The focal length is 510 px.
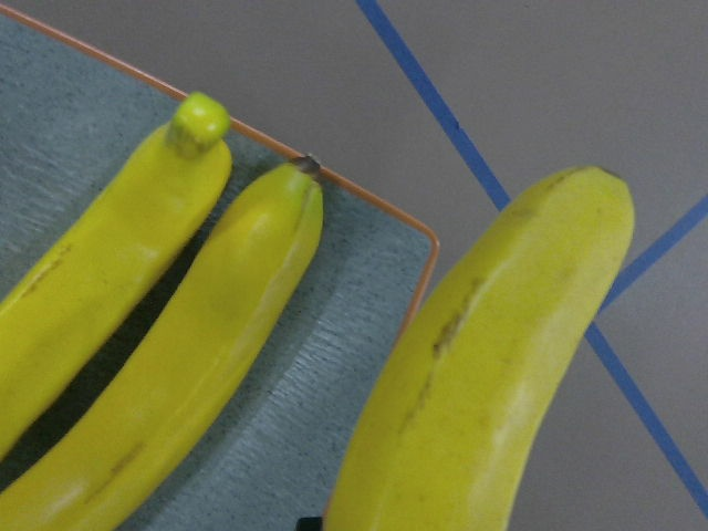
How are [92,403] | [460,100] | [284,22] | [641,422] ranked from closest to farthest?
[92,403] < [284,22] < [460,100] < [641,422]

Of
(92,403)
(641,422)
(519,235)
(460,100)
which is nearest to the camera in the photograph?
(519,235)

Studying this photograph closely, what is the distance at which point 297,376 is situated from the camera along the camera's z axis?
0.720 ft

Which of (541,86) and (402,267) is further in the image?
(541,86)

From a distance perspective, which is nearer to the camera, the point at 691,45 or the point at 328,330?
the point at 328,330

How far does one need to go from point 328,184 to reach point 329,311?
0.054 m

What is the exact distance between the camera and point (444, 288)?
133 millimetres

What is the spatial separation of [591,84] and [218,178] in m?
0.242

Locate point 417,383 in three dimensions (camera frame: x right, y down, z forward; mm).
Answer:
(14, 26, 117)

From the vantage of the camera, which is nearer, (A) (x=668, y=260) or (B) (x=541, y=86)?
(B) (x=541, y=86)

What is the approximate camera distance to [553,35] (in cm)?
30.3

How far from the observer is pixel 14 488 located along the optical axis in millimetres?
178

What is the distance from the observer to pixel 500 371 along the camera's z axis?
0.388 ft

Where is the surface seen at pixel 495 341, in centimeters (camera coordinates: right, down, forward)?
(3.3, 1.7, 12.1)

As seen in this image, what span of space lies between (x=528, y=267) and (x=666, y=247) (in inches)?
9.59

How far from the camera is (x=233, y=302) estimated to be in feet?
0.614

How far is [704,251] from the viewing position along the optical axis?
0.328 m

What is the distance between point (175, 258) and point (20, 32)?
0.321 feet

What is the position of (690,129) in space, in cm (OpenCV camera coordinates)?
(21.5, -8.8, 32.6)

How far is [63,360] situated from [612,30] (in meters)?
0.343

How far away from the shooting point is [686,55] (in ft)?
1.066

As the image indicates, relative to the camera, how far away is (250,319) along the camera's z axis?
188 millimetres

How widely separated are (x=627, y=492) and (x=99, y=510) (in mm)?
296
